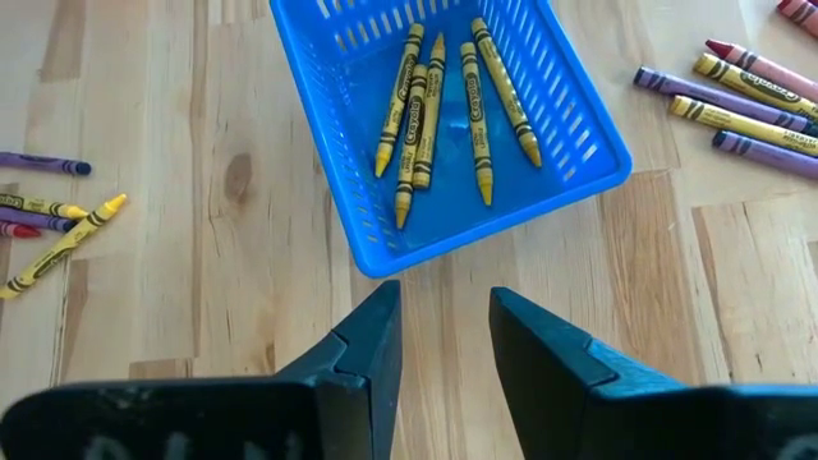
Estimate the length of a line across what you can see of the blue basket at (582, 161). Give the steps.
Physical size ≈ 11.3 cm
Opposite edges: (315, 143), (575, 54)
Apparent size = sqrt((575 - 315)^2 + (143 - 54)^2) = 275 px
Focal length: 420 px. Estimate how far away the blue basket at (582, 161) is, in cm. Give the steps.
Depth = focal length * physical size / apparent size = 420 * 11.3 / 275 = 17.3 cm
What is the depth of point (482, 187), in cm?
21.3
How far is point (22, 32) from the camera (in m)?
0.294
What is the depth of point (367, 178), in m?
0.218
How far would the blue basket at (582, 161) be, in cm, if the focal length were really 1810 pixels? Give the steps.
Depth = focal length * physical size / apparent size = 1810 * 11.3 / 275 = 74.4 cm
